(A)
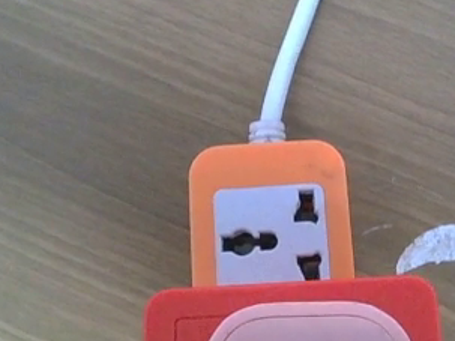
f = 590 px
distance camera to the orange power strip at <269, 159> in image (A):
18 cm
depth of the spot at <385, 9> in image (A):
22 cm
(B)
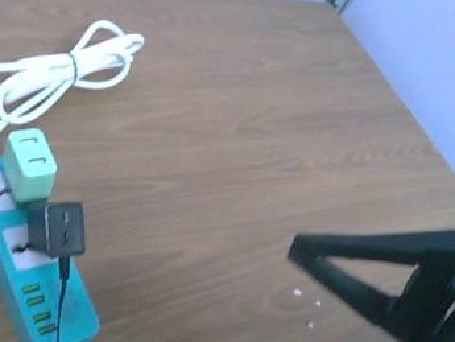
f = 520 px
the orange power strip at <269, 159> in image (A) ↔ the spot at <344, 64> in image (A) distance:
6 cm
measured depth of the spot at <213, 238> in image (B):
48 cm
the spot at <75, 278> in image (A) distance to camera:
21 cm
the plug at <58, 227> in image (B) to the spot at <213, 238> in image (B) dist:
19 cm
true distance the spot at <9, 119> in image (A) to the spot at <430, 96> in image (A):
15 cm
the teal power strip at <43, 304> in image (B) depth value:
33 cm
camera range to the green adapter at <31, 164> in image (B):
34 cm
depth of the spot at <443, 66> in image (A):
21 cm
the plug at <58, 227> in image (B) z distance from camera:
31 cm
